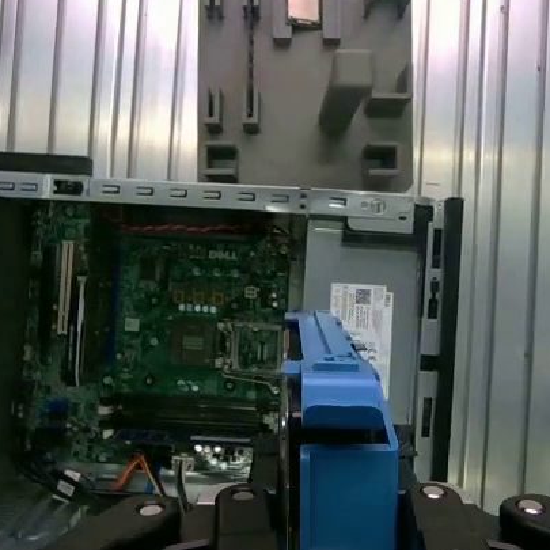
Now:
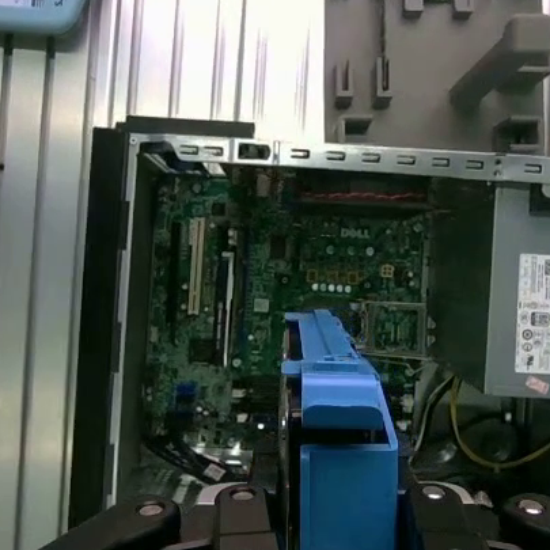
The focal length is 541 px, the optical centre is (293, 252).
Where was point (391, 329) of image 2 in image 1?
[258, 348]
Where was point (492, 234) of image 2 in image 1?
[305, 264]
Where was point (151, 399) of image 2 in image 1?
[23, 416]
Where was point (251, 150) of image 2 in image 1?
[64, 186]
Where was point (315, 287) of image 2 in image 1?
[182, 307]
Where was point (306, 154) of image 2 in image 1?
[116, 189]
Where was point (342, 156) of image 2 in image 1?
[151, 192]
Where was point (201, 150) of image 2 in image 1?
[17, 186]
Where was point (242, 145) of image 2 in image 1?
[56, 182]
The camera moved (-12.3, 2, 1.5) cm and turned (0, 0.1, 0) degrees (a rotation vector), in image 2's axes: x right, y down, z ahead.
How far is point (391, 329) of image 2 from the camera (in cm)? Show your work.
Same point in image 1: (258, 348)
Lens distortion: small
With the camera's turn undone = (258, 348) rotated by (0, -0.1, 0) degrees = (257, 348)
Disparity in x = 257 - 391 = -134 px
Pixels from centre = 257 - 293 = -36 px
Depth = (focal length × move right - pixels from centre × move ahead) / disparity = (541 × (-12.3) - (-36) × 1.5) / (-134) = (-6654.3 - (-54)) / (-134) = -6600.3 / (-134) = 49.3 cm
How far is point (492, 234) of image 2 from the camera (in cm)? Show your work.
Same point in image 1: (305, 264)
Lens distortion: small
With the camera's turn undone = (305, 264) rotated by (0, -0.1, 0) degrees = (304, 264)
Disparity in x = 304 - 492 = -188 px
Pixels from centre = 304 - 293 = 11 px
Depth = (focal length × move right - pixels from centre × move ahead) / disparity = (541 × (-12.3) - 11 × 1.5) / (-188) = (-6654.3 - 16.5) / (-188) = -6670.8 / (-188) = 35.5 cm
